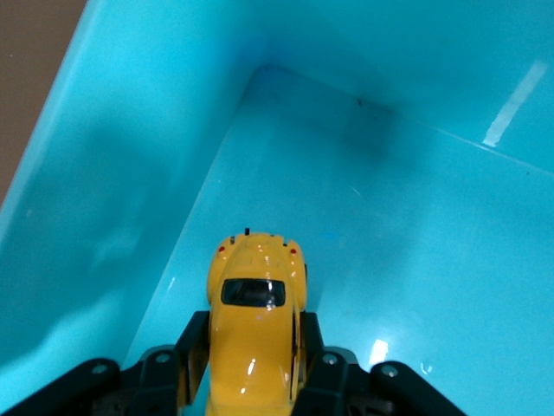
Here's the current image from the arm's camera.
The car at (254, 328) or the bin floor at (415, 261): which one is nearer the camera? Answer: The car.
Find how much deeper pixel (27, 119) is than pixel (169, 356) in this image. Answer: 100mm.
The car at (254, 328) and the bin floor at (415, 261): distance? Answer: 91mm.
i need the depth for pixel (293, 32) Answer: 151mm.
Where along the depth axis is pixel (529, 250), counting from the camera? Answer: 162mm.
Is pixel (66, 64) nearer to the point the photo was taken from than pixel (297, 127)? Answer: Yep.
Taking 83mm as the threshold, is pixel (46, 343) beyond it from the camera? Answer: Yep.
